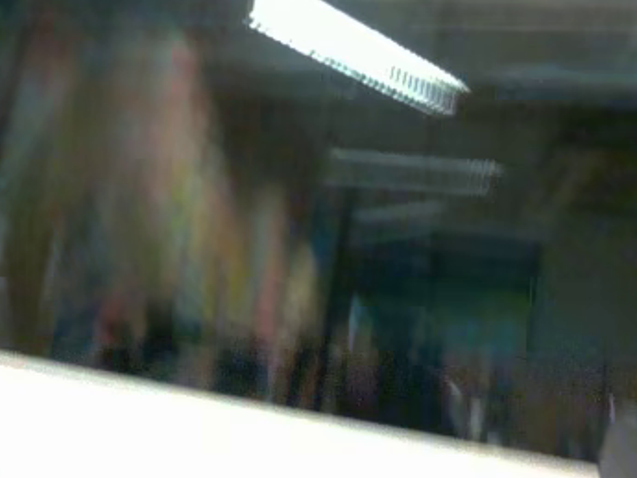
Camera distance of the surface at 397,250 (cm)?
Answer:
Roughly 297.0 cm
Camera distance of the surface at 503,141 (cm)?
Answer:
Roughly 301.5 cm
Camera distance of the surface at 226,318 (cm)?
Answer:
Roughly 289.6 cm
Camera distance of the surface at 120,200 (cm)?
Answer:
Roughly 297.9 cm
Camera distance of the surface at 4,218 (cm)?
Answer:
Roughly 293.2 cm
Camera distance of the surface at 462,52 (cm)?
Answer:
Roughly 298.2 cm
